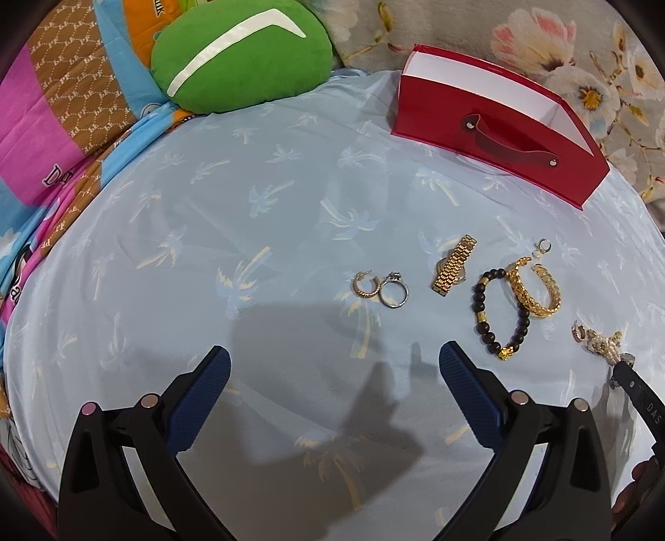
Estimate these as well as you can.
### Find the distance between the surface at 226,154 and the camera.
approximately 10.8in

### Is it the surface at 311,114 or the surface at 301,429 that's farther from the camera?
the surface at 311,114

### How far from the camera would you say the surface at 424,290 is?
approximately 6.7in

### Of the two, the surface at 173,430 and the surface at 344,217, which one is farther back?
the surface at 344,217

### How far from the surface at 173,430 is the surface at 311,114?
approximately 15.3in

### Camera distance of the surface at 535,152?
approximately 8.4in

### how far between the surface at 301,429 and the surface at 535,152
approximately 14.4in

